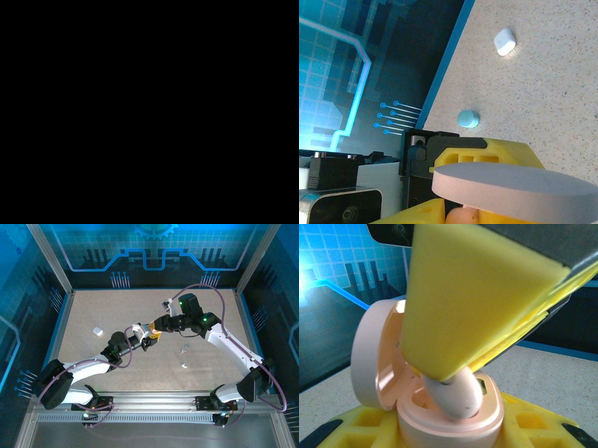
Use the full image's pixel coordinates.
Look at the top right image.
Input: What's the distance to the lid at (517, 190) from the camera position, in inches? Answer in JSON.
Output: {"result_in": 2.3}
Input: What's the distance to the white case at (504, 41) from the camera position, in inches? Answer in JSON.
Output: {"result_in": 17.9}
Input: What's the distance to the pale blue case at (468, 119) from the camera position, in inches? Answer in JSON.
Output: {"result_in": 19.5}
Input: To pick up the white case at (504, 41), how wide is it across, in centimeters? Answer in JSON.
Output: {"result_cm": 4.7}
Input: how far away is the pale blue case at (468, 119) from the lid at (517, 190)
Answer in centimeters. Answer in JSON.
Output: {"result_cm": 44.0}
